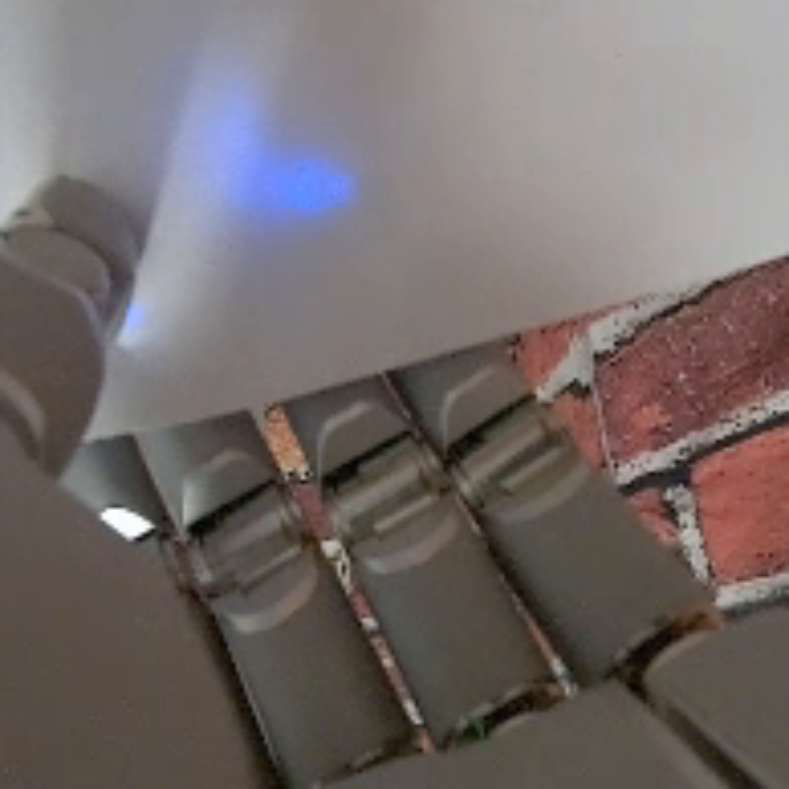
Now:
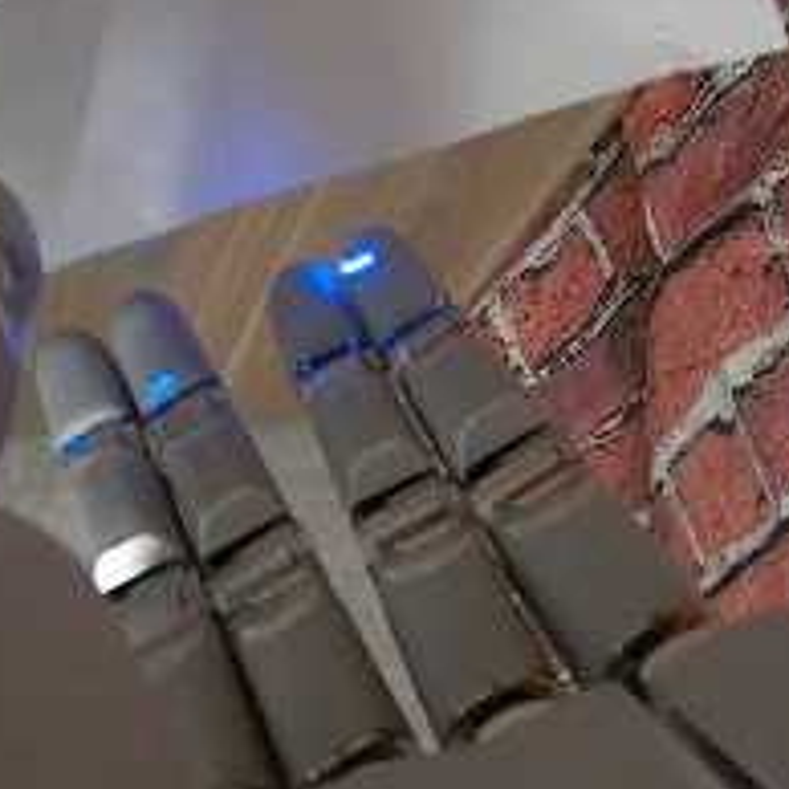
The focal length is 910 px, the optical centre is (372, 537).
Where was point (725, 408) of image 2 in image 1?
[585, 372]
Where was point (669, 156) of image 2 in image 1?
hidden
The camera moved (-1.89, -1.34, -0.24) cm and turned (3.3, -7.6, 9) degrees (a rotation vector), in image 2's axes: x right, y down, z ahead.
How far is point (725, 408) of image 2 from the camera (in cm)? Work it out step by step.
Match in image 1: (585, 372)
Lens distortion: small, but non-square pixels can throw off triangulation
Depth by eye ≈ 46.9 cm
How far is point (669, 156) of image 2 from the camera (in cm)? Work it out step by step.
Match in image 1: hidden, so can't triangulate
Depth by eye ≈ 50.2 cm
